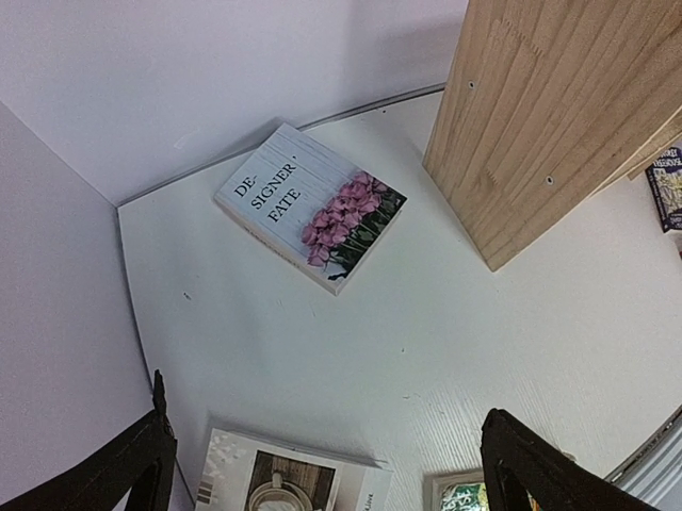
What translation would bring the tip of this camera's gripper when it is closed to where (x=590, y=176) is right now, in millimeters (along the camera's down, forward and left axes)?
(-113, 148, -213)

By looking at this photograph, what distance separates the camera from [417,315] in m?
0.464

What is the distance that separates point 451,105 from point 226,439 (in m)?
0.477

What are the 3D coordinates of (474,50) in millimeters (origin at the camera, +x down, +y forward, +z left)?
(-196, 302, -141)

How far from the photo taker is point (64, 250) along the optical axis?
36.9 cm

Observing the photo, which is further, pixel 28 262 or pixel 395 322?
pixel 395 322

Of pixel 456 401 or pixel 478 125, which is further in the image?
pixel 456 401

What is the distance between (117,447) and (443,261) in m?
0.470

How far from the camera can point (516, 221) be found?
0.375 metres

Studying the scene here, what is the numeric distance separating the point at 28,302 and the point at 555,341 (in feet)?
2.123

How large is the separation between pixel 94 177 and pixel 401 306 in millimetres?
499

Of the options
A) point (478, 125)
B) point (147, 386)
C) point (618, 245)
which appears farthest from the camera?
point (618, 245)

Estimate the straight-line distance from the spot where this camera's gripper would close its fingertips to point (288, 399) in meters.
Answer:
0.371

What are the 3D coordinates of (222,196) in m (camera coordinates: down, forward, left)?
(-0.074, 0.489, 0.153)

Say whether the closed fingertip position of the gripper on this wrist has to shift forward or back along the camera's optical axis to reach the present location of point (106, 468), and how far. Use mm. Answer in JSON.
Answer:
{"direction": "back", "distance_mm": 35}

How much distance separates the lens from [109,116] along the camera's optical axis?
39.9 centimetres

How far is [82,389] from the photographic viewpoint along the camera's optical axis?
0.305 metres

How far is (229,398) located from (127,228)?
0.317 metres

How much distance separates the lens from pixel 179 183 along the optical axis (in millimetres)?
548

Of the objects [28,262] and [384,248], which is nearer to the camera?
[28,262]

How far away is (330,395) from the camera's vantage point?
43.4 cm

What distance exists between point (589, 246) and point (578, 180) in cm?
31.0

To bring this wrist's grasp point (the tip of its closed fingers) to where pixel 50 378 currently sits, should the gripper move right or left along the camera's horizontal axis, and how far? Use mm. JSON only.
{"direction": "left", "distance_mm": 271}

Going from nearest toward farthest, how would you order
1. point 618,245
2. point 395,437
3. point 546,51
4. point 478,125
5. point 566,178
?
point 546,51 → point 566,178 → point 478,125 → point 395,437 → point 618,245

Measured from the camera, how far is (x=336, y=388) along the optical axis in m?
0.436

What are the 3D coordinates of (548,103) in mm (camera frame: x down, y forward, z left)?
(-122, 250, -182)

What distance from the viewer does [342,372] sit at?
0.443 m
